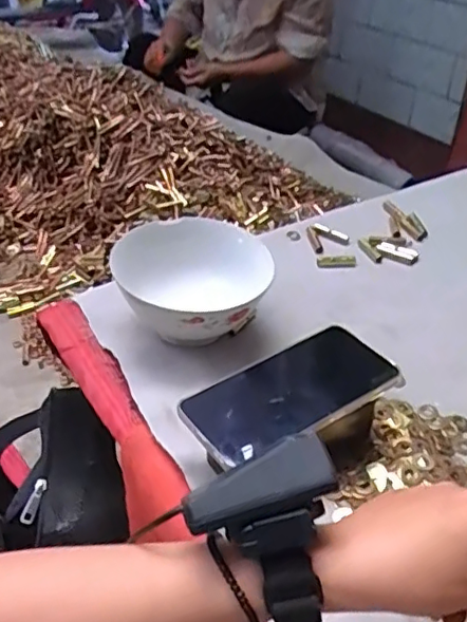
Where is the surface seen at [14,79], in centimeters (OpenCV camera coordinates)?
(-48.9, -51.4, 142.5)

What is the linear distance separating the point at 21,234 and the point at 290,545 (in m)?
0.979

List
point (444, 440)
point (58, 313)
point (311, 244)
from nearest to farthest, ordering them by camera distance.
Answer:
point (444, 440)
point (58, 313)
point (311, 244)

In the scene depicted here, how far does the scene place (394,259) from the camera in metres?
0.731

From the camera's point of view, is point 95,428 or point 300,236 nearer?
point 95,428

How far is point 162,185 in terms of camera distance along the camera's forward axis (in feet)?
3.302

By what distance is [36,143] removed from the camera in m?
1.197

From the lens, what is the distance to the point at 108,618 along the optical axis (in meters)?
0.266

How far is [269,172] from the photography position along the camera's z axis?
1316mm

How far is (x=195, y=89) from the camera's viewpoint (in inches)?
76.88

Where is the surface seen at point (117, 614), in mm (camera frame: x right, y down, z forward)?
(-51, 133, 268)

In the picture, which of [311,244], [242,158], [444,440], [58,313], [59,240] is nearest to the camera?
[444,440]

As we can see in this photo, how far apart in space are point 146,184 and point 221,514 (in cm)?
82.0

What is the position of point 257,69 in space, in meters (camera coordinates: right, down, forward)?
(0.068, -0.710, 1.914)

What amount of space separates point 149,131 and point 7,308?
416 mm

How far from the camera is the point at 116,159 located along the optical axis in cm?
109.8

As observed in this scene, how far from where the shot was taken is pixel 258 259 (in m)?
0.592

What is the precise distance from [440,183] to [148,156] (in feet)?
1.549

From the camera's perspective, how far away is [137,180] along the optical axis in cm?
105.2

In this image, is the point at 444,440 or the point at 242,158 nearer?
the point at 444,440

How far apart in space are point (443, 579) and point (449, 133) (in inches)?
77.83

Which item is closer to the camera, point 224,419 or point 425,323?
point 224,419
